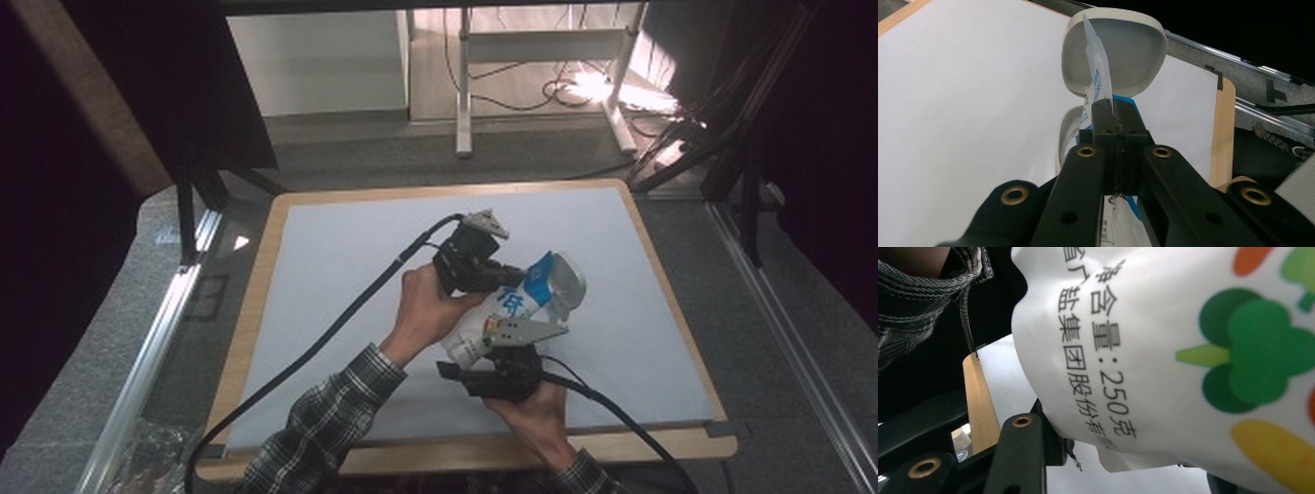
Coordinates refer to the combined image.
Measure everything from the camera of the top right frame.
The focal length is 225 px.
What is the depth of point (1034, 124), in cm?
29.2
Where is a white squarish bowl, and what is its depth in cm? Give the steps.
Position in the image: (1115, 48)
Edge pixels: (1061, 52), (1166, 52)
Size in pixels = 1166 - 1061 = 105 px
Actual size: about 7.4 cm
Distance = focal length * actual size / size in pixels = 225 * 7.4 / 105 = 15.9 cm
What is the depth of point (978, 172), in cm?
25.2
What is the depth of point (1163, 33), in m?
0.144
